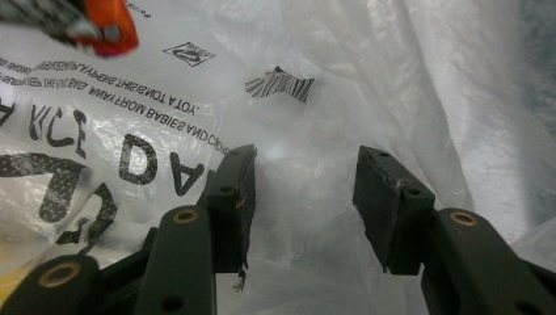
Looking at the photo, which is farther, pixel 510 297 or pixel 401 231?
pixel 401 231

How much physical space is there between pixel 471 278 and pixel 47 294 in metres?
0.074

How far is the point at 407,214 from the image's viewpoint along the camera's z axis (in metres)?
0.072

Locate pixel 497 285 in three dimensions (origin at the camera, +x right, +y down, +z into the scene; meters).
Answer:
(0.038, 0.022, 0.049)

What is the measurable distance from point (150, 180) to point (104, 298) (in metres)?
0.059

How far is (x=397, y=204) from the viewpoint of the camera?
7.3 centimetres

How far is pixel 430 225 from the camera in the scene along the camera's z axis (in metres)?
0.071

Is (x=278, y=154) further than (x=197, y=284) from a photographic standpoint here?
Yes

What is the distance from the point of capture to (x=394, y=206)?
75 mm

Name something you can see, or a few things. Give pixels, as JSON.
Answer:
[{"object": "plastic bag", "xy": [367, 79]}]

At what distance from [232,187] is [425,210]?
0.050 m

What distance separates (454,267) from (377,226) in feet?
0.094

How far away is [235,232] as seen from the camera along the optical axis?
0.248 feet

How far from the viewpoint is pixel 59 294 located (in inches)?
1.90

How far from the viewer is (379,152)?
0.316ft

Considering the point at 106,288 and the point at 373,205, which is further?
the point at 373,205

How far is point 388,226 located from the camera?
0.077 meters

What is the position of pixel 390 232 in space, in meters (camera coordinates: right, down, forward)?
(0.030, 0.020, 0.076)
